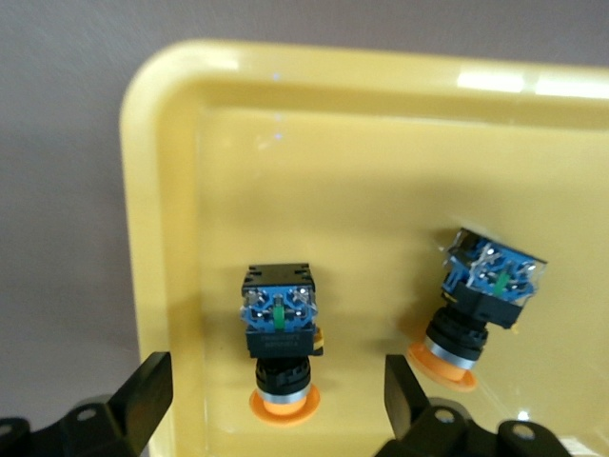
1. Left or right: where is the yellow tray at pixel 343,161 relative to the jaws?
Easy: right.
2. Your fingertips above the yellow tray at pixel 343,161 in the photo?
No.
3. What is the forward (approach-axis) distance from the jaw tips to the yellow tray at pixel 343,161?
About 3.3 cm, forward only.
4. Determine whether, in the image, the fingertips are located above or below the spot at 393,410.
The fingertips appear above the spot at 393,410 in the image.
